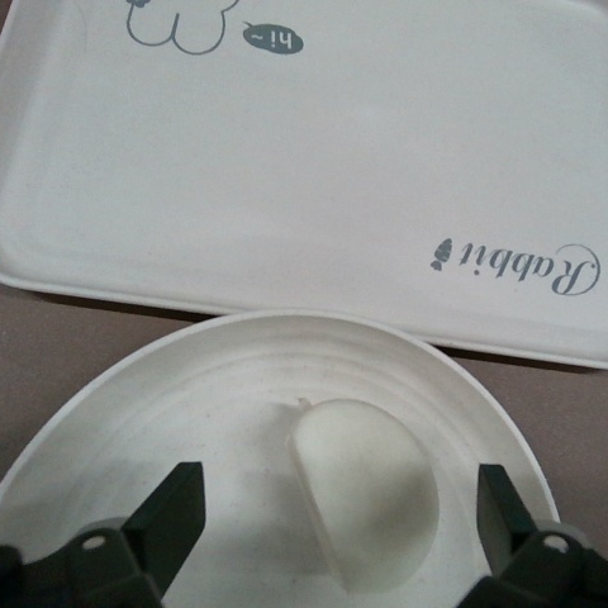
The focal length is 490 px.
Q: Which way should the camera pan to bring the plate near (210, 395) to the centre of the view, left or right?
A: left
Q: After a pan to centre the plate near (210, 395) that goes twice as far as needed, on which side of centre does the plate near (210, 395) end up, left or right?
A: right
